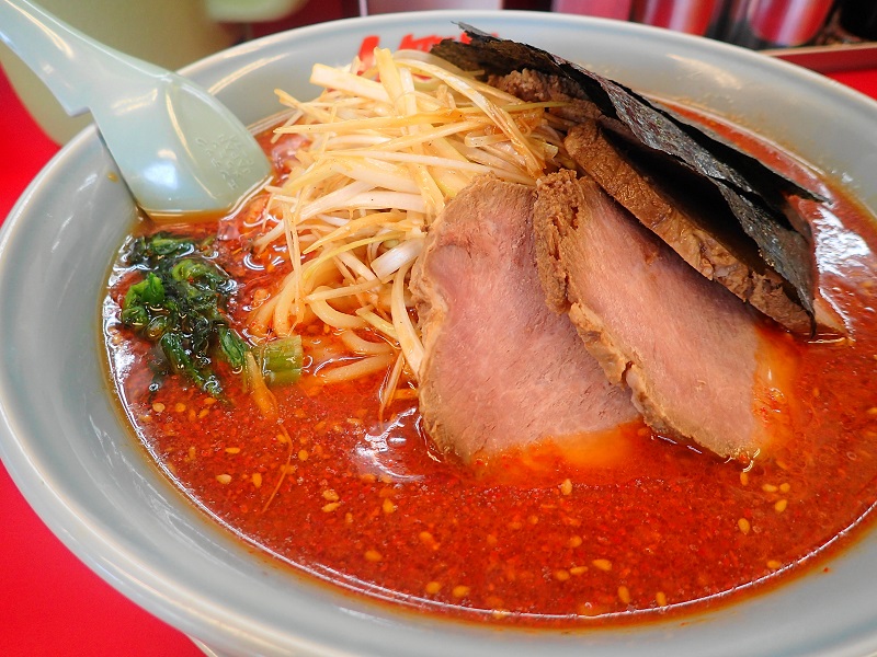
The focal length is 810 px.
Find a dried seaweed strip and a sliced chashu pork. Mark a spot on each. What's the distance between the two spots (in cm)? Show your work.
Dried seaweed strip: pixel (675, 142), depth: about 18.1 cm
Sliced chashu pork: pixel (501, 337), depth: about 18.7 cm
Offset in the image plane: about 5.8 cm
Depth offset = 18.7 - 18.1 = 0.6 cm
Total distance = sqrt(offset in the image plane^2 + depth offset^2) = sqrt(5.8^2 + 0.6^2) = 5.8 cm
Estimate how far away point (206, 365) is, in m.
0.200
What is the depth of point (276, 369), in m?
0.198
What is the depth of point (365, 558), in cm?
16.4
